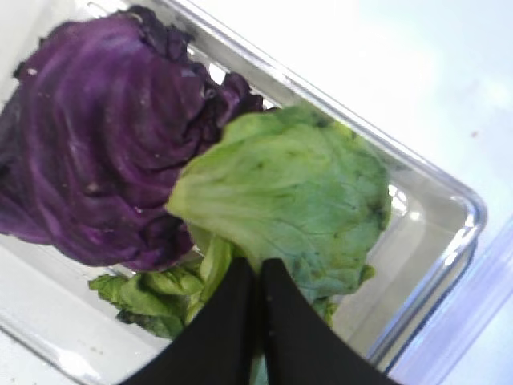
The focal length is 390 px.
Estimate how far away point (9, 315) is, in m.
0.20
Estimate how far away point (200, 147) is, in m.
0.15
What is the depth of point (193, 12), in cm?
15.0
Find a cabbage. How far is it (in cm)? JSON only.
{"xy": [111, 110], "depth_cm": 14.4}
